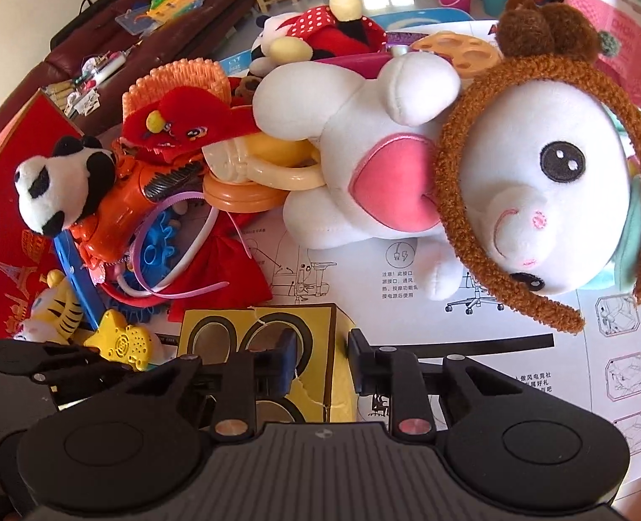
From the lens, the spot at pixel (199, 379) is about 82 mm away.
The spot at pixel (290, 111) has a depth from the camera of 160 mm.
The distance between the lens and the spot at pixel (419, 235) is 195 mm.
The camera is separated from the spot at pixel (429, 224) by 172 mm.
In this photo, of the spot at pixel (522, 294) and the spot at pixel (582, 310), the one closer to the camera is the spot at pixel (522, 294).
